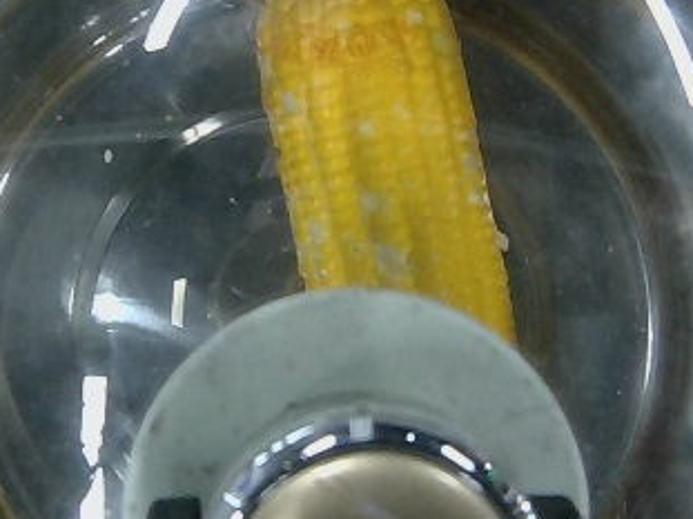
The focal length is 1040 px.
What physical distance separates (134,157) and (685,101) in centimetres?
14.0

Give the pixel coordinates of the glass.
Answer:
(379, 148)

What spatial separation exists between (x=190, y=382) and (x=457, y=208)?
0.102 meters

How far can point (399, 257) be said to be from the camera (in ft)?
0.769

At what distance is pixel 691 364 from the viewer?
264 millimetres

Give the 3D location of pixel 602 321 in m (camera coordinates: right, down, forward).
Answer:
(0.068, 0.016, 0.285)

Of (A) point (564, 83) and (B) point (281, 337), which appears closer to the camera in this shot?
(B) point (281, 337)

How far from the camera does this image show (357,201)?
234mm

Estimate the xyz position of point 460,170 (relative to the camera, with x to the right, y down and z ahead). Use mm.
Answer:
(26, -20, 238)

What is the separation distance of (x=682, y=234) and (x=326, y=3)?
0.104m

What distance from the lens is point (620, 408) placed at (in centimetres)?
28.4

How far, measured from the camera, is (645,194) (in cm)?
26.3

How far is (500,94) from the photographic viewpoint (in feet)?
0.872

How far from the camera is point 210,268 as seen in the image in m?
0.293

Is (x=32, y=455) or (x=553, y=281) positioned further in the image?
(x=553, y=281)

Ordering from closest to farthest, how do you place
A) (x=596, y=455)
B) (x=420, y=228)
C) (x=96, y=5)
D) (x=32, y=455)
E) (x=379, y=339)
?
(x=379, y=339) → (x=96, y=5) → (x=420, y=228) → (x=32, y=455) → (x=596, y=455)

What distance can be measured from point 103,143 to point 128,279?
43 mm

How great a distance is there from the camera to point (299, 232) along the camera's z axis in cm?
24.5
